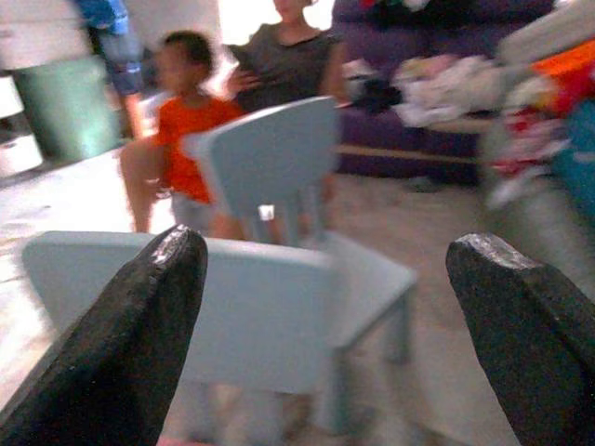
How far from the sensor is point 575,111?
34.97 inches

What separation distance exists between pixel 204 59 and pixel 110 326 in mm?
1129

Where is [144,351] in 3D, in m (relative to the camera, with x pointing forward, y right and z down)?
(0.065, -0.026, 0.022)

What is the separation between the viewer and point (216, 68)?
1.106m

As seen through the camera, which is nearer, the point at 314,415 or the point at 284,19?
the point at 314,415

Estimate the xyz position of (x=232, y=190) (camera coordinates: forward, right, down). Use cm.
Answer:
(74.8, -12.6, -6.2)

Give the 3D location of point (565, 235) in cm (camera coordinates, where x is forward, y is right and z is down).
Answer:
(78.6, 56.4, 2.7)

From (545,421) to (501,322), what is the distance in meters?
0.018

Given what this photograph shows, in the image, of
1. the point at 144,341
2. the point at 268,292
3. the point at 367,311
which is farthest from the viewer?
the point at 367,311

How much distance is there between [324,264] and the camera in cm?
36.7

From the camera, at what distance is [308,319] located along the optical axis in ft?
1.318

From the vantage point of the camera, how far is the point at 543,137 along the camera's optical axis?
971 millimetres

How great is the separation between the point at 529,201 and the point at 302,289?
31.48 inches

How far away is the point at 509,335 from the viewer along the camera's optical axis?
7.6 cm

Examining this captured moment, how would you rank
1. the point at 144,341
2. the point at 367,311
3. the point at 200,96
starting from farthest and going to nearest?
the point at 200,96 → the point at 367,311 → the point at 144,341

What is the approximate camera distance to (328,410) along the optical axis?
0.844 m

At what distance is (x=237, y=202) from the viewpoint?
76.5 centimetres

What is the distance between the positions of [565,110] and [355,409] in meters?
0.900

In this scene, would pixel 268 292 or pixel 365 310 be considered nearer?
pixel 268 292

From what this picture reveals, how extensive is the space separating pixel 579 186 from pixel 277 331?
2.589 feet

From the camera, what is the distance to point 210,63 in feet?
3.535

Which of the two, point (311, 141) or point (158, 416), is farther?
point (311, 141)
